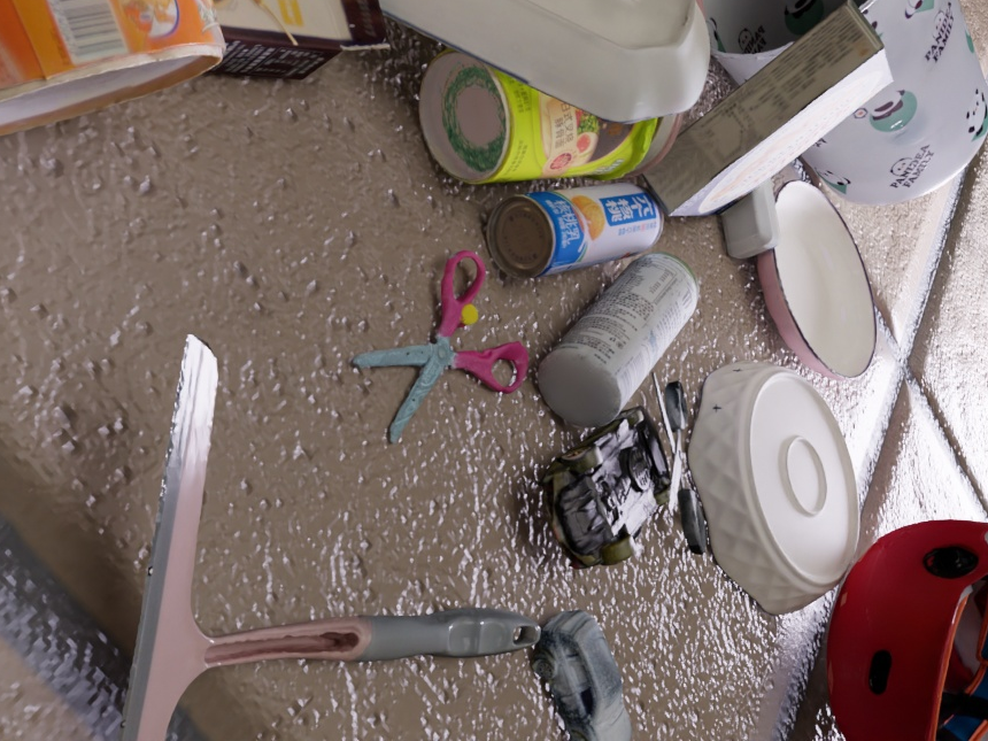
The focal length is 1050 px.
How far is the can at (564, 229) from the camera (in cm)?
70.1
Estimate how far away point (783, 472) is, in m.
0.814
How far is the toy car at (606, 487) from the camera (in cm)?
66.4
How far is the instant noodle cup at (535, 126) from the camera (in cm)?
65.8
